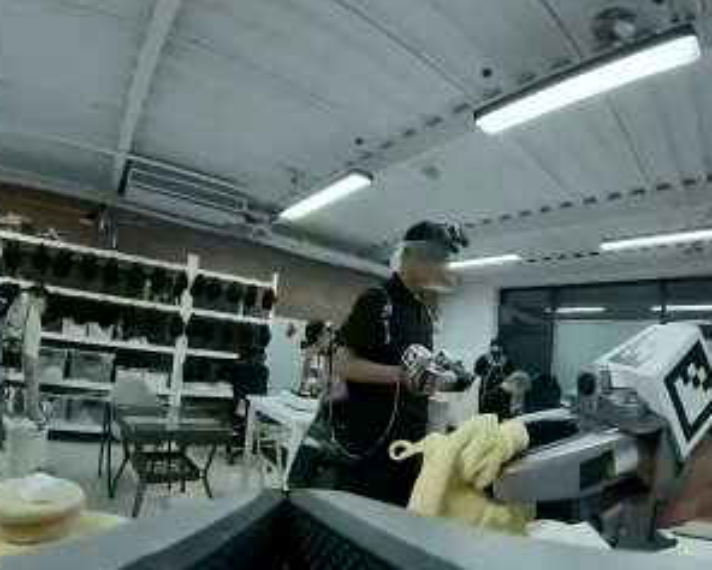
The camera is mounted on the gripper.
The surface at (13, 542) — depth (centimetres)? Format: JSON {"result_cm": 44.3}
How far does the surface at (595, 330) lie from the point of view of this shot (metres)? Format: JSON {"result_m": 5.544}
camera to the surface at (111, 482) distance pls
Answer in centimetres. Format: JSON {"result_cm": 202.2}
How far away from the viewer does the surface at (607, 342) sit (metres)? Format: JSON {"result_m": 5.381}
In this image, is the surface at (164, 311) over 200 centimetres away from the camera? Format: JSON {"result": true}
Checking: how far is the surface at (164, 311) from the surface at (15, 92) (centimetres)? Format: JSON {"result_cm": 255.5}
